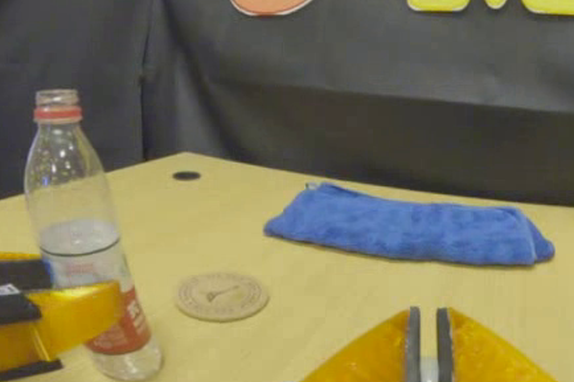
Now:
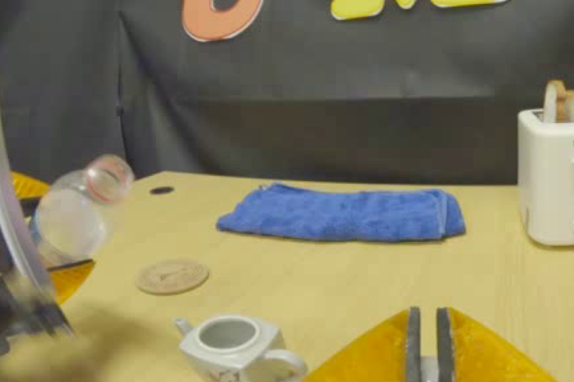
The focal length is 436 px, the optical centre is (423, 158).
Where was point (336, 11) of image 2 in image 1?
[413, 1]
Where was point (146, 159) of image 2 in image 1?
[165, 136]
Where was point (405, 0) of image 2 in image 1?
out of view
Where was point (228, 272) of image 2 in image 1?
[291, 293]
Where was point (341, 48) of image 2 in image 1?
[413, 41]
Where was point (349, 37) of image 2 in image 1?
[424, 31]
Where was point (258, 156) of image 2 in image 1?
[298, 147]
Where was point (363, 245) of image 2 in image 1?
[446, 266]
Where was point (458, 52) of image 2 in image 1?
[545, 62]
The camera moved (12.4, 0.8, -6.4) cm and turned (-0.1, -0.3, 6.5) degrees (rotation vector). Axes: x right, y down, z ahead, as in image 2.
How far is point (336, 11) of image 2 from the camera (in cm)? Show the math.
Same point in image 1: (413, 1)
Lens distortion: too large to triangulate
Depth by eye ≈ 83.5 cm
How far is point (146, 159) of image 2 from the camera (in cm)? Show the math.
Same point in image 1: (165, 136)
Lens distortion: too large to triangulate
Depth by eye ≈ 115.2 cm
